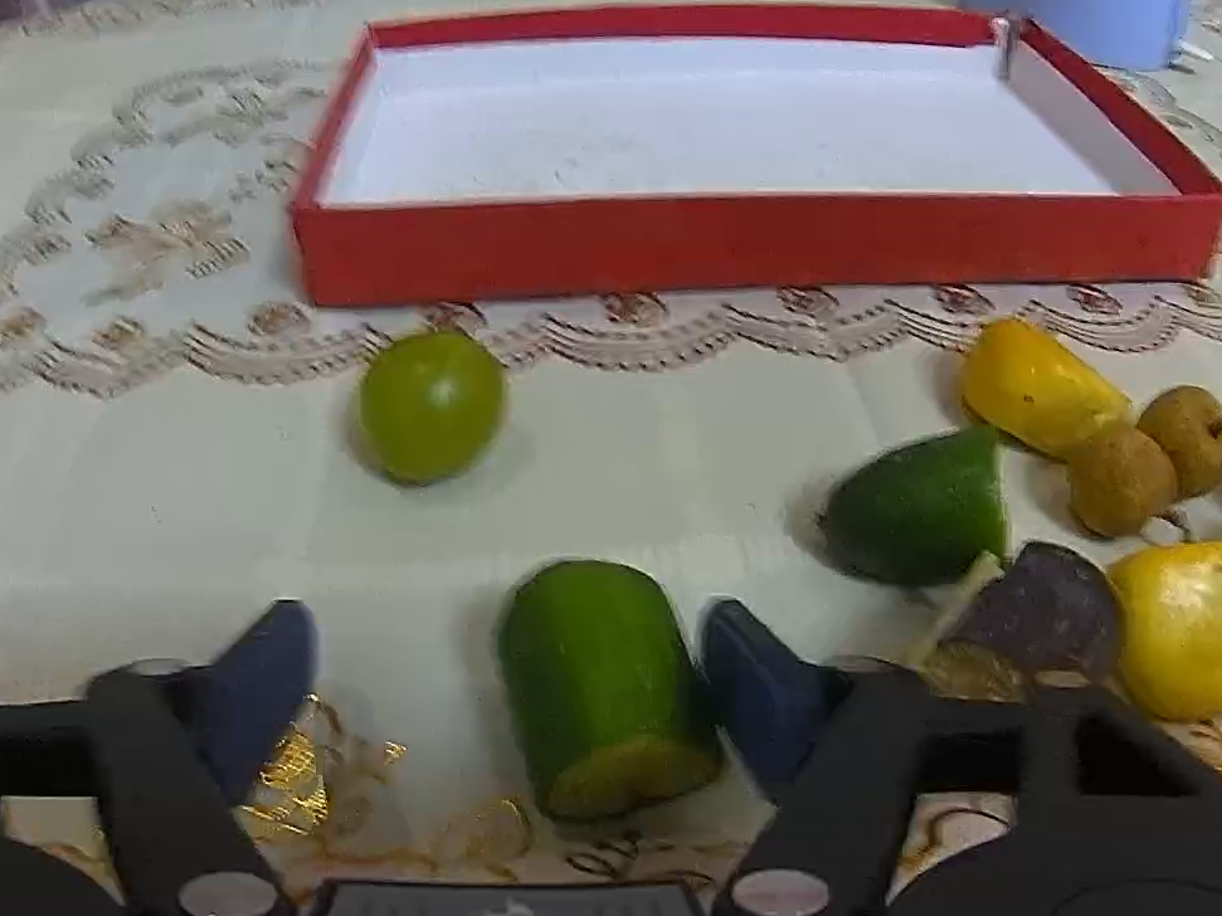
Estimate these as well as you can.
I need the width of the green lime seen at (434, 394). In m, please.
Probably around 0.034 m.
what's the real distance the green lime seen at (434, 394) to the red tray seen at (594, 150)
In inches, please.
My estimate is 6.9 in.
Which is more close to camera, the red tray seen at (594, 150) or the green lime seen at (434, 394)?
The closer one is the green lime.
